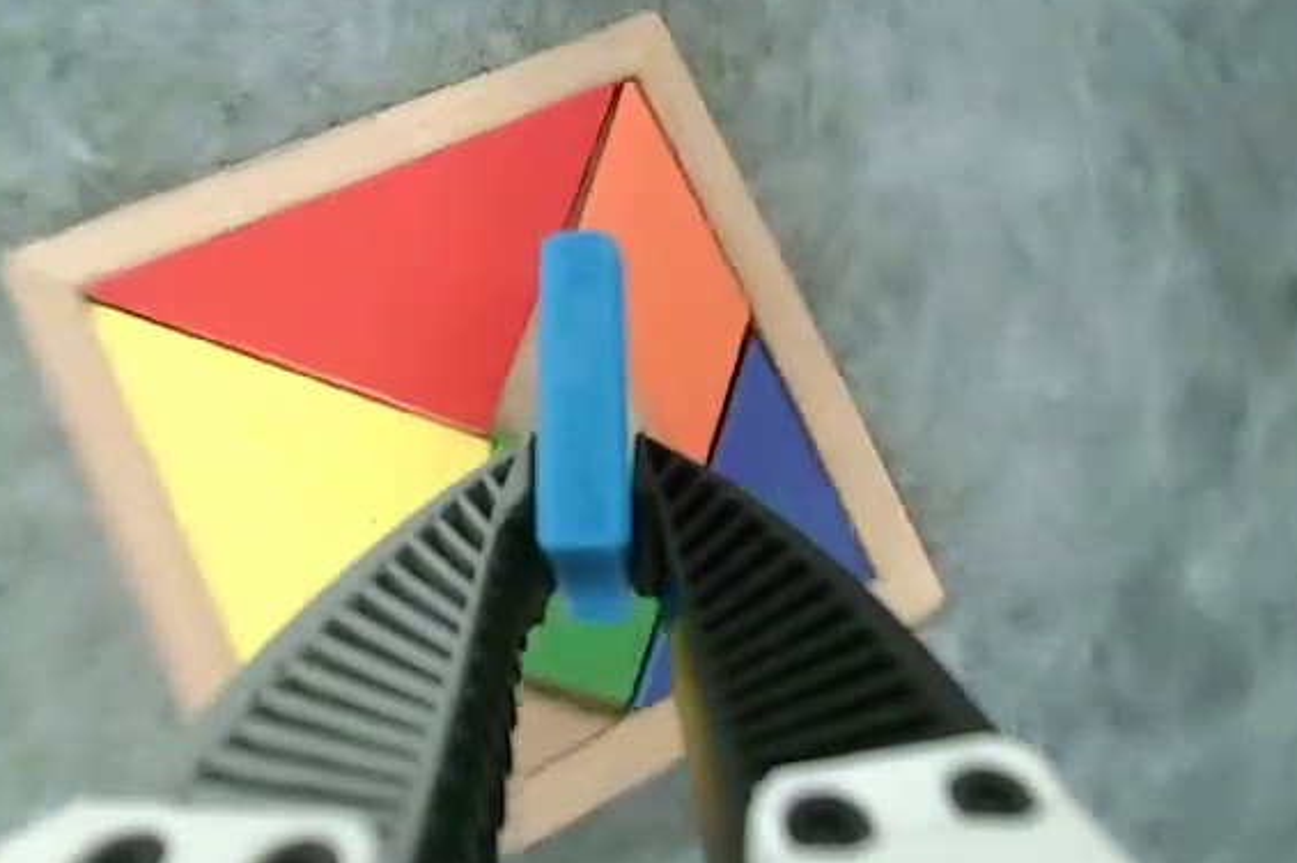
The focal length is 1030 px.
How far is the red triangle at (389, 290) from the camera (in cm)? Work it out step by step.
Real size ~ 4.3 cm
Opposite edges: (349, 186), (439, 419)
Size in the image = sqrt((439 - 349)**2 + (419 - 186)**2) = 250 px
Depth = focal length * real size / size in the image = 1030 * 4.3 / 250 = 17.7 cm
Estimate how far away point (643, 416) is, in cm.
18.1
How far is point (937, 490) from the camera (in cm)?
19.8
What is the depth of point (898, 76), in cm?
21.2
